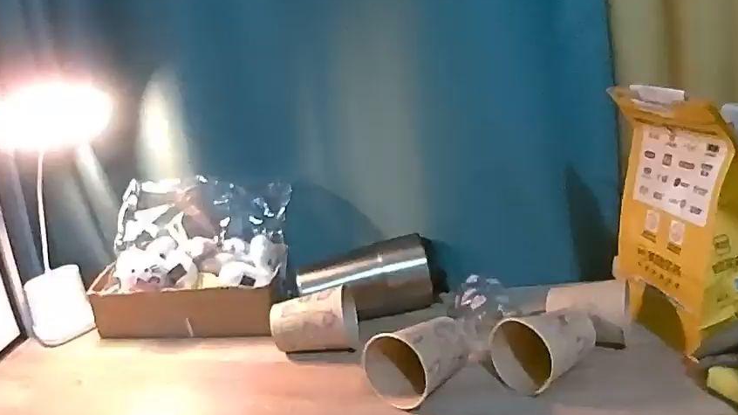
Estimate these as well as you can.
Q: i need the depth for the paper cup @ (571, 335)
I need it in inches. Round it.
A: 19 inches
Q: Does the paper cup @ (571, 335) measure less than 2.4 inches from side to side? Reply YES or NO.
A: NO
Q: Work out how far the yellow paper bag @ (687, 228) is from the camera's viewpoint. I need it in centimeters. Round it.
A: 47 centimeters
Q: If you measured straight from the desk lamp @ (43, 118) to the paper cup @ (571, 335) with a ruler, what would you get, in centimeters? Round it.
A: 64 centimeters
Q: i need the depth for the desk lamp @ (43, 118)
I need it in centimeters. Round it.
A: 48 centimeters
